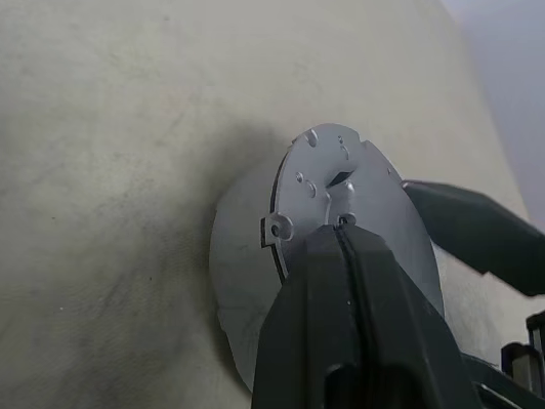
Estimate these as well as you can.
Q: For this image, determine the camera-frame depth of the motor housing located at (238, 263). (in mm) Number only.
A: 112
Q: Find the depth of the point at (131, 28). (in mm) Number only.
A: 140
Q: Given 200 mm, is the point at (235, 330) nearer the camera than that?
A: yes
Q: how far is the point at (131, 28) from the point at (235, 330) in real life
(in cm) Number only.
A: 11
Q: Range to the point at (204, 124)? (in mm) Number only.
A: 149
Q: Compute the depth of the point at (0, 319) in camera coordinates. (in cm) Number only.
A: 9
